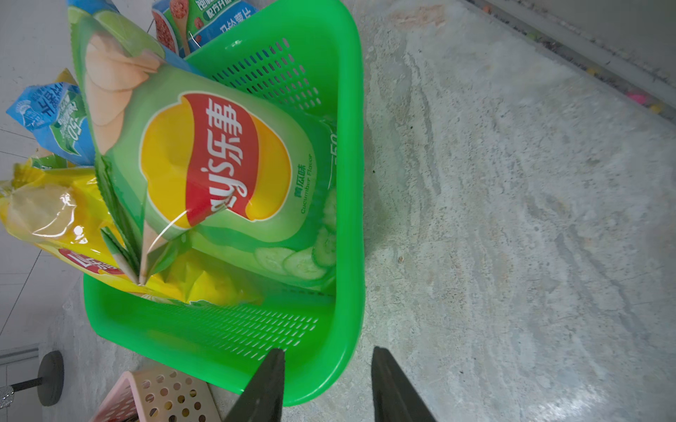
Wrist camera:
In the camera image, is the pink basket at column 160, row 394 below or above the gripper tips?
The pink basket at column 160, row 394 appears below the gripper tips in the camera image.
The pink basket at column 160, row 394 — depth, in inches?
The pink basket at column 160, row 394 sits about 10.4 in away.
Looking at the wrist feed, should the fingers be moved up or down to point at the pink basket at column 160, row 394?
Looks like down.
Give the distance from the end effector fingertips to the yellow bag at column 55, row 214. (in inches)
It's 7.9 in.
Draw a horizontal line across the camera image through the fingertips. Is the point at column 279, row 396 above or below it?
The point at column 279, row 396 appears below the fingertips in the camera image.
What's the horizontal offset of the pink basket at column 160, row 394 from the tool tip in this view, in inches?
7.4 in left or so.
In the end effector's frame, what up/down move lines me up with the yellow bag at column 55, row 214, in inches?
Shift 0.9 in up.
